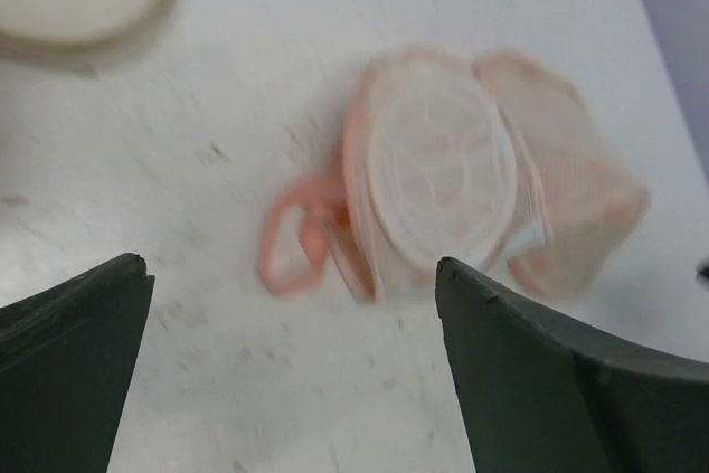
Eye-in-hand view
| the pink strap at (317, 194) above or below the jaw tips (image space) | Above. |
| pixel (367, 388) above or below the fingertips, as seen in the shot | Below. |
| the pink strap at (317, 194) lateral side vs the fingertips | Right. |
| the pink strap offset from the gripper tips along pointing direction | 13.9 cm. |
